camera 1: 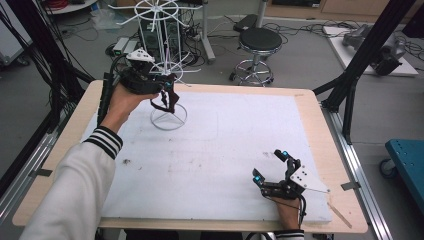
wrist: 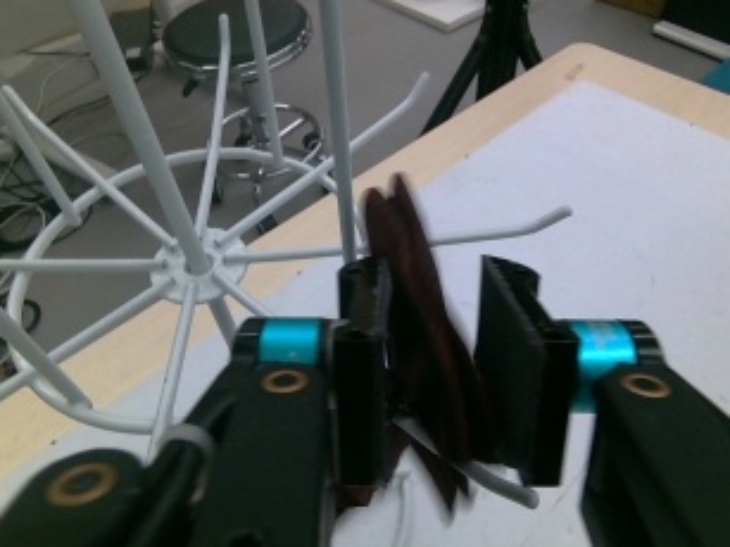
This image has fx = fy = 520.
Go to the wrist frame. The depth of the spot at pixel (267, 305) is 0.394 m.
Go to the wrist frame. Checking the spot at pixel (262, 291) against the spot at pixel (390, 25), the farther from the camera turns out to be the spot at pixel (390, 25).
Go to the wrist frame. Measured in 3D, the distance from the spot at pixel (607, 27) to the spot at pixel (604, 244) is 1.931 m.
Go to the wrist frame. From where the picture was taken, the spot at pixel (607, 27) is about 1.941 m away.
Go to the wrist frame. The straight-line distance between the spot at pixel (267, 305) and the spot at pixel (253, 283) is 0.027 m.
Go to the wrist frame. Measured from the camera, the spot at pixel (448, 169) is 0.479 m away.
